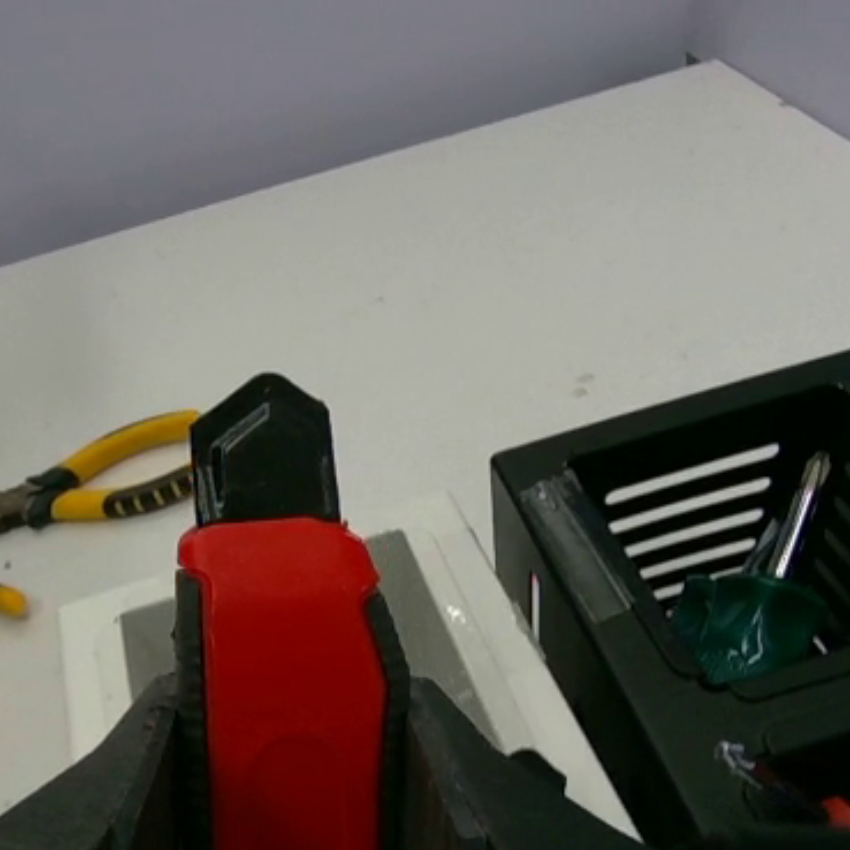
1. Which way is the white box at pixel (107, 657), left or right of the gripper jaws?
Left.
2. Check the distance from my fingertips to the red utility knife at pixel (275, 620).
About 3.0 cm.
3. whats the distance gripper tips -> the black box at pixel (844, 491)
About 17.8 cm.
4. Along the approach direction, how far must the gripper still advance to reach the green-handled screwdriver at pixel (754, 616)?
About 6.1 cm.
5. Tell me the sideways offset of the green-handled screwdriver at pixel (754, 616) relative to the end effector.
Right: 11.9 cm.
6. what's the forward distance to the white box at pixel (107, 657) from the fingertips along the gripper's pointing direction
About 4.5 cm.
